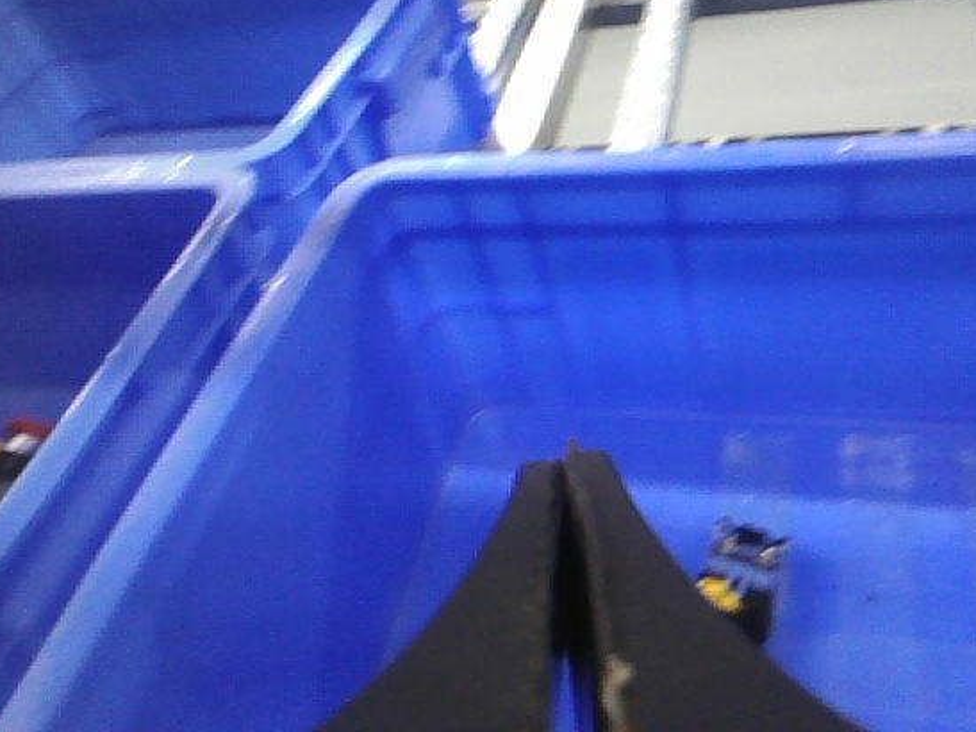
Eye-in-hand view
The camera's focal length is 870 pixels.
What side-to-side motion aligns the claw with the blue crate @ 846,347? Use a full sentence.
The lateral offset of the blue crate @ 846,347 from the gripper fingertips is 13 centimetres to the right.
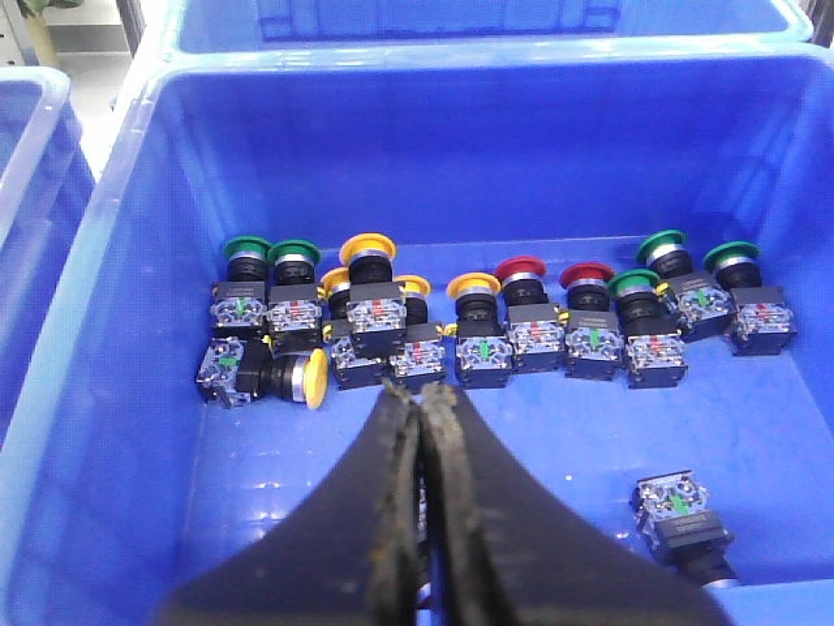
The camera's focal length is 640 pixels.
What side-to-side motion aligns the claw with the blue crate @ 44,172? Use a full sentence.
The lateral offset of the blue crate @ 44,172 from the gripper fingertips is 19 centimetres to the left.
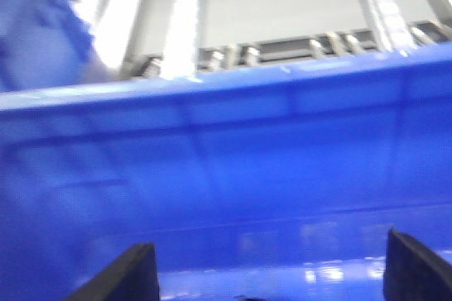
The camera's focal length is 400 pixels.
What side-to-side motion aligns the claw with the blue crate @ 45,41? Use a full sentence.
The lateral offset of the blue crate @ 45,41 from the gripper fingertips is 24 centimetres to the left.
